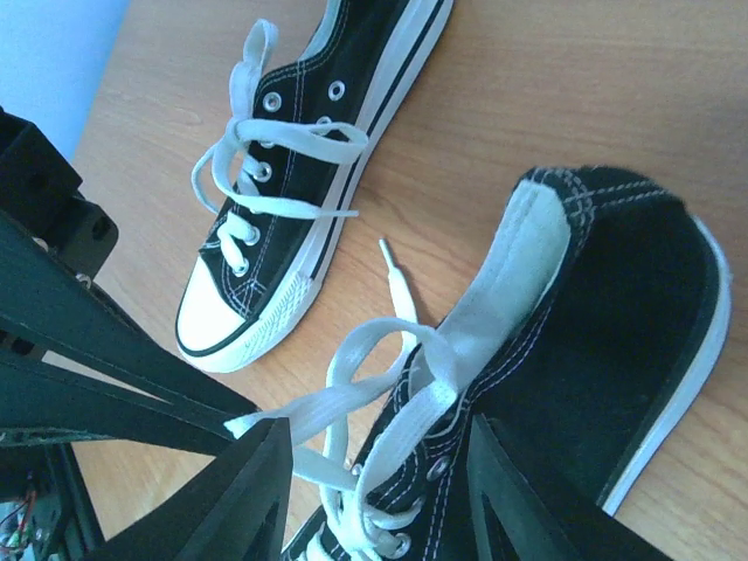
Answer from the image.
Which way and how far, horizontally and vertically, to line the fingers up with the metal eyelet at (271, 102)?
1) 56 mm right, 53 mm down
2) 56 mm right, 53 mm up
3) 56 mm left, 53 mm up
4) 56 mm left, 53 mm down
3
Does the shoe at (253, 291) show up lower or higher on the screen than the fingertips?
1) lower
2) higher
2
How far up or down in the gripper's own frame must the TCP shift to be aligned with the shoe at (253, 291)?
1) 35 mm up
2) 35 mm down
2
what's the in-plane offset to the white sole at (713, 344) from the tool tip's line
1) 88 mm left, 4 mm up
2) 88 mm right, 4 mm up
2
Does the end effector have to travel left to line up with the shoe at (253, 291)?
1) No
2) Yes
2
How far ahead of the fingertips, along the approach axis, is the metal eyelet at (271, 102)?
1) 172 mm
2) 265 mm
1
